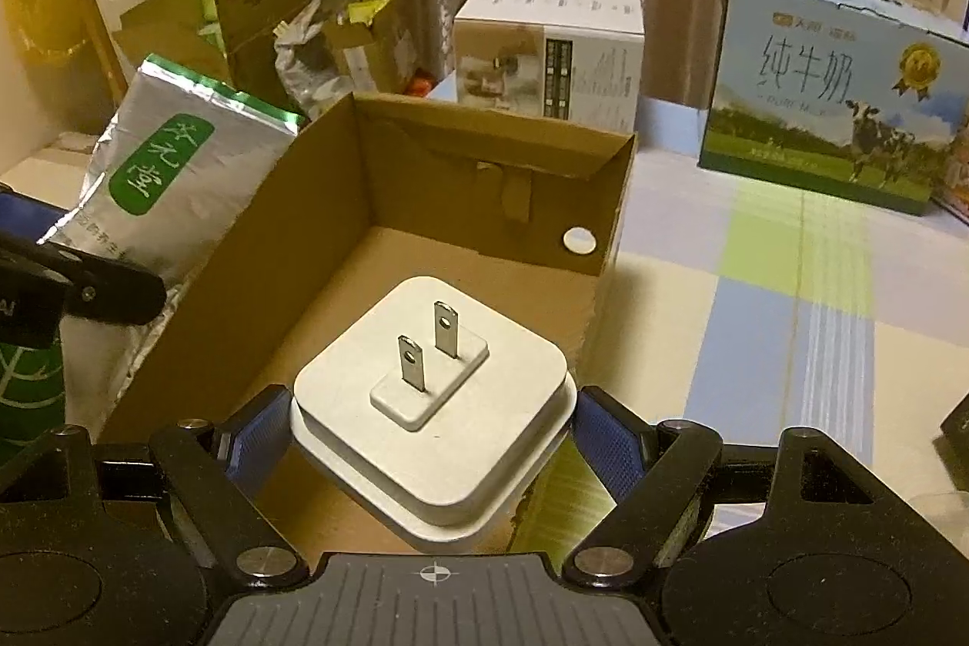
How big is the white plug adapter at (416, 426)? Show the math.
Physical span ≈ 5.4 cm
Edges: (356, 498), (508, 318)
Span in the image = √((508 - 356)² + (498 - 318)²) = 236 px
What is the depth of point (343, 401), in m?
0.12
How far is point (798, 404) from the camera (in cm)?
32.7
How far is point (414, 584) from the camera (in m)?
0.05
